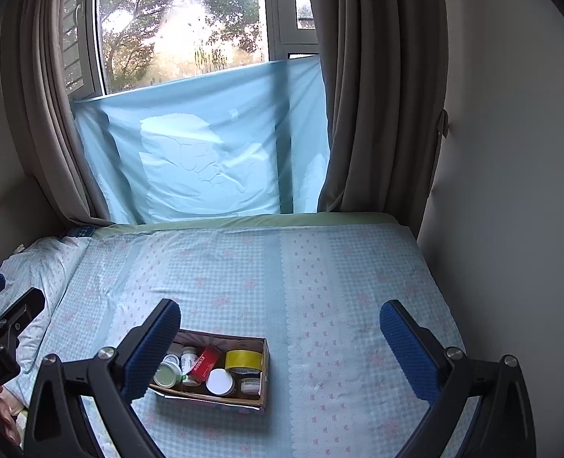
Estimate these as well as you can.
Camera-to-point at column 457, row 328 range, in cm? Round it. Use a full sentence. In camera coordinates, the point at column 457, row 328 has a depth of 55cm.
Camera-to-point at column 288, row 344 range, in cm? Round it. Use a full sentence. In camera coordinates, the point at column 288, row 344 has a depth of 60cm.
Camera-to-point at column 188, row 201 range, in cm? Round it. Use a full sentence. In camera coordinates, the point at column 188, row 201 has a depth of 127cm.
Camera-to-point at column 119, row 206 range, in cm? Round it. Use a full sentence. In camera coordinates, the point at column 119, row 206 has a depth of 124cm.
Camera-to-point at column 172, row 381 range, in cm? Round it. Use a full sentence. In camera coordinates, the point at column 172, row 381 has a depth of 44cm.
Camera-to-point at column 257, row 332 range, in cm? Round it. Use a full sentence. In camera coordinates, the point at column 257, row 332 has a depth of 63cm.
